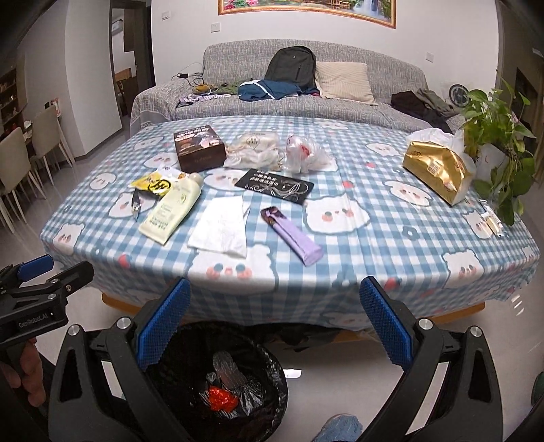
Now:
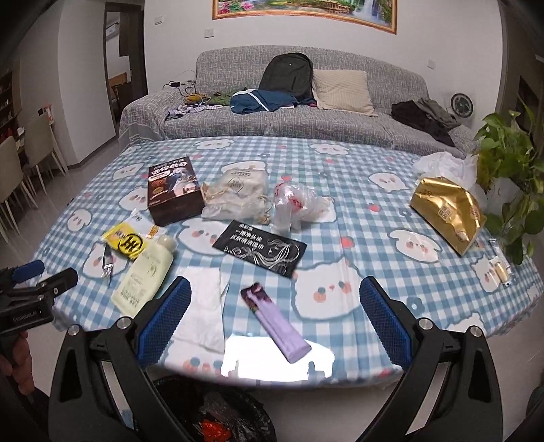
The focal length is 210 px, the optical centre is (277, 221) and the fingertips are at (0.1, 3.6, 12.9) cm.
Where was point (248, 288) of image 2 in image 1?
[267, 209]
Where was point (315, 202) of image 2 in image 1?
[320, 152]
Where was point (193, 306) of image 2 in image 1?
[219, 222]
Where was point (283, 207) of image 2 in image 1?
[294, 149]
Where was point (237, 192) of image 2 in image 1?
[254, 148]
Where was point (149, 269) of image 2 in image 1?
[179, 198]
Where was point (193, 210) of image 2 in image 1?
[216, 162]
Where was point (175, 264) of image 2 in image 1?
[201, 198]
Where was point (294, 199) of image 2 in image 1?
[303, 146]
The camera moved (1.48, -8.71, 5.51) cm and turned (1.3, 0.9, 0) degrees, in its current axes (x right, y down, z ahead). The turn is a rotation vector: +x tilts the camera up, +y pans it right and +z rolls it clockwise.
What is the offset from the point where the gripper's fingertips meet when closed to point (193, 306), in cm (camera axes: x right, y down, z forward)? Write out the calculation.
In image 1: (219, 222)
Lens distortion: too large to triangulate
Depth by eye: about 20.5 cm
Right of the camera: about -9.3 cm
Down from the camera: about 9.3 cm
Offset = (right, down, depth) - fingertips = (-9.3, 9.3, 20.5) - (0.1, 3.6, 12.9) = (-9.4, 5.7, 7.6) cm
Between the fingers? no
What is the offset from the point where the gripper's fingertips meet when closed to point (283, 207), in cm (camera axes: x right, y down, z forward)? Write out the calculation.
In image 1: (294, 149)
Lens distortion: small
With the camera's turn undone = (294, 149) rotated by (-1.3, -0.9, 0) degrees = (291, 154)
Disparity in y = 154 - 207 = -53 px
Pixels from centre = 154 - 221 = -67 px
Depth = (focal length * move down - pixels from centre * move ahead) / disparity = (210 * (-8.71) - (-67) * 5.51) / (-53) = (-1829.1 - (-369.17)) / (-53) = -1459.93 / (-53) = 27.5 cm
Right of the camera = (x - centre x) * depth / focal length = (283 - 277) * 27.5 / 210 = 0.8 cm
Down from the camera = (y - centre y) * depth / focal length = (207 - 221) * 27.5 / 210 = -1.8 cm
Offset = (right, down, depth) - fingertips = (0.8, -1.8, 27.5) - (0.1, 3.6, 12.9) = (0.7, -5.4, 14.6) cm
Between the fingers? no
